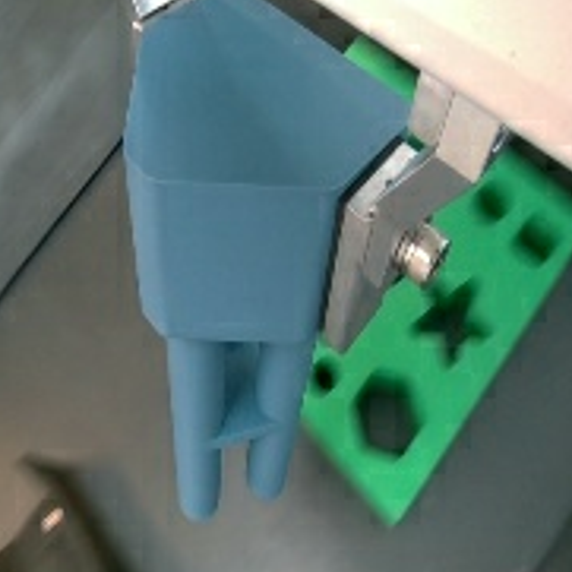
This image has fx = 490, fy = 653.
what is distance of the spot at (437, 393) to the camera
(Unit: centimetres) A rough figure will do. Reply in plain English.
Seen from the camera, the spot at (437, 393) lies at a depth of 38 centimetres.
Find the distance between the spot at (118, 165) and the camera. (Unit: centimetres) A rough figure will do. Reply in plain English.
The camera sees the spot at (118, 165) at a depth of 53 centimetres.
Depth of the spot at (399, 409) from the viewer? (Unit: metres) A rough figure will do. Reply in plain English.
The distance from the camera to the spot at (399, 409) is 0.42 metres.
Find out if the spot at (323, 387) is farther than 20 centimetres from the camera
yes
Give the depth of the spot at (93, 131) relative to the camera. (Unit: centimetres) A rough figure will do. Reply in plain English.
The spot at (93, 131) appears at a camera distance of 52 centimetres.
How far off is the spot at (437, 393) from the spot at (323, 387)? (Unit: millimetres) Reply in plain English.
The real-world distance between the spot at (323, 387) and the spot at (437, 393) is approximately 90 millimetres.
